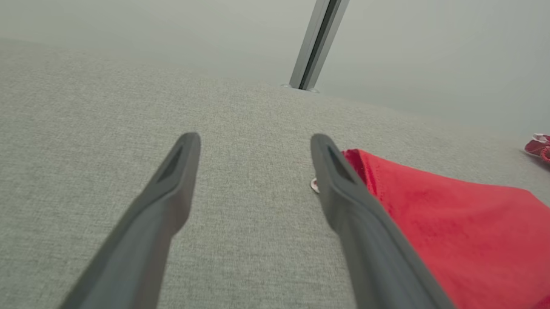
the spot at (191, 112) range from camera:
30.4 cm
estimated depth of the spot at (373, 233):
7.0 cm
sensor-to-spot at (206, 175) distance:
23.9 cm
depth of the spot at (86, 221):
18.4 cm
distance from camera to the spot at (262, 31):
65.7 cm
